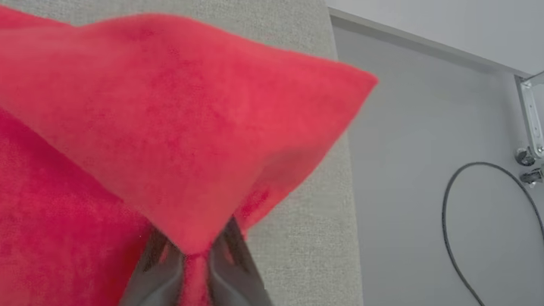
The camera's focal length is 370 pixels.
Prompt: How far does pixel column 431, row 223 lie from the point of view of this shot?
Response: 76.5 cm

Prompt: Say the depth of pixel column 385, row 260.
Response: 69.3 cm

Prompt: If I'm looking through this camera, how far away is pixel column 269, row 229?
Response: 26.0 cm

